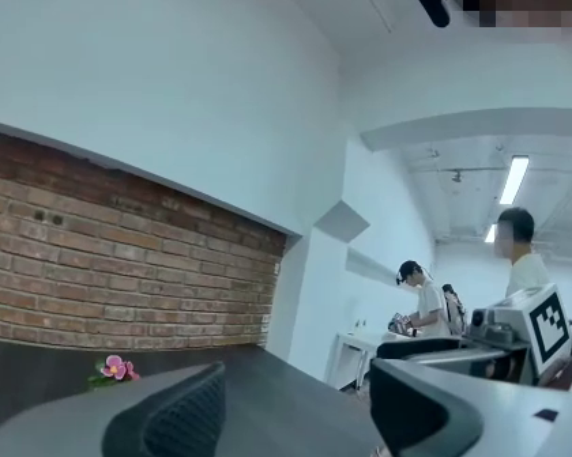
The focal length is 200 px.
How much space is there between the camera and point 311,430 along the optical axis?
1.320 ft

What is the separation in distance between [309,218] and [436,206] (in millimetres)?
3614

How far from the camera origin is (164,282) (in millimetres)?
759

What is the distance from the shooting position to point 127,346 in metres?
0.614

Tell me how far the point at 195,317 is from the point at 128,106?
0.874m

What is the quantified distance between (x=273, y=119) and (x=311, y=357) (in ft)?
4.494

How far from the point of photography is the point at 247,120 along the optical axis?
913 millimetres

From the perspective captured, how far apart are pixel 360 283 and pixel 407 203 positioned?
5.145 feet

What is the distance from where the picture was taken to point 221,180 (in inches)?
32.48

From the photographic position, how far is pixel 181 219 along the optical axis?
832 mm

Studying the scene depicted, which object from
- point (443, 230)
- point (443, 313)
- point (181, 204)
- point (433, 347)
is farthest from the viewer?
point (443, 230)

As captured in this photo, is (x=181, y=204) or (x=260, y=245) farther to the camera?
(x=260, y=245)

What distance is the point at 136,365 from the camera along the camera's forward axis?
0.536 m

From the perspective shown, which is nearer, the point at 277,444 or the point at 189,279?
the point at 277,444

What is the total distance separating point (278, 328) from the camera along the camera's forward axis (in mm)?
1071

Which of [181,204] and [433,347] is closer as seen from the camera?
[433,347]

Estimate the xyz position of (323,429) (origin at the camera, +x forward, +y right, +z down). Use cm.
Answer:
(41.2, 10.4, 56.6)

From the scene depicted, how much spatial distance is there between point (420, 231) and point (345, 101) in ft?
9.463

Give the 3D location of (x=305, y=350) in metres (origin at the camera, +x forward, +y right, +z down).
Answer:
(1.060, 0.113, 0.708)

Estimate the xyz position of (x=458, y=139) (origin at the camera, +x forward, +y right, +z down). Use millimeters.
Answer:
(1935, 1985, -1128)

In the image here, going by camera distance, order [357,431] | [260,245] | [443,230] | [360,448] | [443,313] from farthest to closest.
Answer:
[443,230]
[443,313]
[260,245]
[357,431]
[360,448]

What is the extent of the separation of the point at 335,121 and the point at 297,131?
0.446 m

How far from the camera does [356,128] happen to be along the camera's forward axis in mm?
1248
